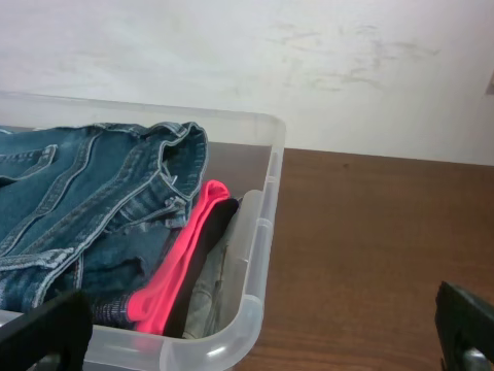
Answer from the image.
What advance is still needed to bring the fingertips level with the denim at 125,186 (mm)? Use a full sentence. Depth-wise, along the approach, the denim at 125,186 lies in front of the fingers by 158 mm.
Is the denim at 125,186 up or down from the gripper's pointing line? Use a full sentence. In the tool frame, the vertical direction toward the denim at 125,186 is down.
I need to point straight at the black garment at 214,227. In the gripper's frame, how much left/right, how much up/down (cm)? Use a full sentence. The in-plane displacement from the gripper axis to the black garment at 214,227 amounts to 3.1 cm left and 8.4 cm down.
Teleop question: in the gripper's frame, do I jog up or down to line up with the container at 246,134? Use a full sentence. In gripper coordinates, the vertical direction toward the container at 246,134 is down.
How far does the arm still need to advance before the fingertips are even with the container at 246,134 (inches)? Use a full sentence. Moving straight along its axis, the tool tip reaches the level of the container at 246,134 after 10.8 in.
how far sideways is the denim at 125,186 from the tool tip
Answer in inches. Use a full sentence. The sideways correction needed to align the end effector with the denim at 125,186 is 3.8 in left.
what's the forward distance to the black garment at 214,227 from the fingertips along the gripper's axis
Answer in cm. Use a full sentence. The black garment at 214,227 lies ahead of the gripper tips, along the gripper axis, by 17.7 cm.
